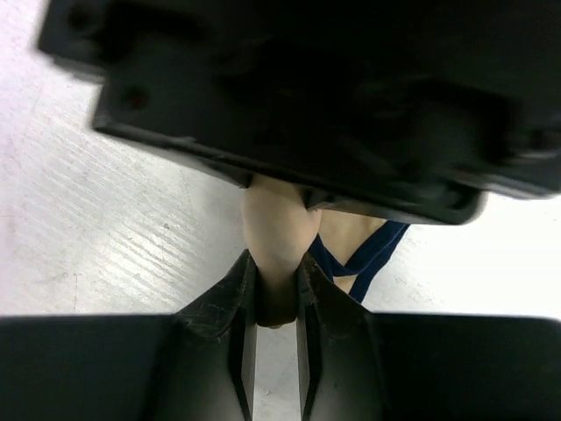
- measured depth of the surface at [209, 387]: 5 cm
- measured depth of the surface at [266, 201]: 12 cm
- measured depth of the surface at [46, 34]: 5 cm
